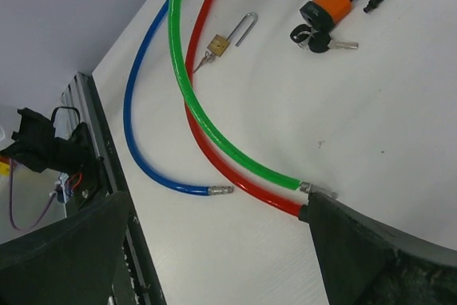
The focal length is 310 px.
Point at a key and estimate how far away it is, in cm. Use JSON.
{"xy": [320, 43], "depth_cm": 35.0}
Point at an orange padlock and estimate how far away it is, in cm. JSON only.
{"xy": [331, 7], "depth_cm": 34.8}
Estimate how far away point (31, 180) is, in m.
0.77
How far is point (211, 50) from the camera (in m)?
0.47
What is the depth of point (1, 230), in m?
0.79
